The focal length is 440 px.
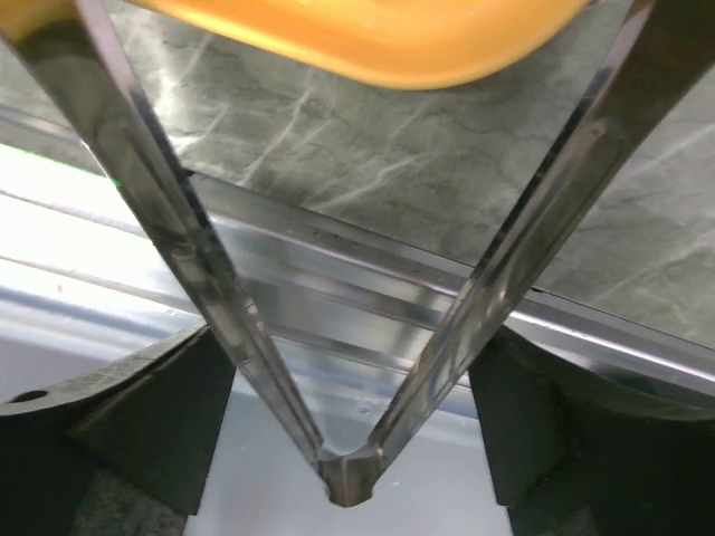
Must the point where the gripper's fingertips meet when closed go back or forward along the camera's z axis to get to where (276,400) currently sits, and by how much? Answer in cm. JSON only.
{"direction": "back", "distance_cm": 3.6}

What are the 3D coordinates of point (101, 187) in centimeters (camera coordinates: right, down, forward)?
(-7.3, -2.2, 12.0)

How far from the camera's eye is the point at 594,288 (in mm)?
139

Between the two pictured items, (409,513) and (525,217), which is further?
(409,513)

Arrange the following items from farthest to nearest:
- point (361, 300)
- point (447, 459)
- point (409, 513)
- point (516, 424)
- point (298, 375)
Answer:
1. point (409, 513)
2. point (447, 459)
3. point (298, 375)
4. point (361, 300)
5. point (516, 424)

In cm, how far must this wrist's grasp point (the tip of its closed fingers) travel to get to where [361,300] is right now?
0.8

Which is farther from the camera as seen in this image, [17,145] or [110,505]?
[17,145]

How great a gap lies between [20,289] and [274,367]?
0.106m

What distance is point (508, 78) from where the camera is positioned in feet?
0.316

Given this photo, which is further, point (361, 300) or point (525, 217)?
point (361, 300)

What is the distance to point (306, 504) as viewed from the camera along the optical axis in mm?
268

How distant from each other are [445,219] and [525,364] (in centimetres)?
4.6

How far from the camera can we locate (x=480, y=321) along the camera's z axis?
93mm

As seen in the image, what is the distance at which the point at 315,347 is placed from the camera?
16.5 cm

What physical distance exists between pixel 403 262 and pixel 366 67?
0.063 meters

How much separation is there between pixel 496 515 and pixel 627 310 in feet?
0.611

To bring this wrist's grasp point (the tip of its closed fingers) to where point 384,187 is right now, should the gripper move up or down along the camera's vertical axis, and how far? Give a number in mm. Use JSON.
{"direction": "up", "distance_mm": 39}

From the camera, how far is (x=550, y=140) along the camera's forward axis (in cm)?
10.6

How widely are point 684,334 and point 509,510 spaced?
0.097 m

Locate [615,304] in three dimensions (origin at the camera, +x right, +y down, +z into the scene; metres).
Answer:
(0.082, 0.013, 0.144)

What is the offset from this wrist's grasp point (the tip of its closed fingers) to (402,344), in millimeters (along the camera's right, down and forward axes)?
(19, 11, 13)

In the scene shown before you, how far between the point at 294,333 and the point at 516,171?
0.308 feet

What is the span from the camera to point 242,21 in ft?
0.265

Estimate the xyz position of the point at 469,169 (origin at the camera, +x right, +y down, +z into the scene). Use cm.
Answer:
(2.6, -2.5, 11.2)

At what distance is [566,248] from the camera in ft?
0.422

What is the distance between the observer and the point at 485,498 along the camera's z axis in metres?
0.253

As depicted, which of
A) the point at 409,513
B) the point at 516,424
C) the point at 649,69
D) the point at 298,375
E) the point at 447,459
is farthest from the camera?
the point at 409,513
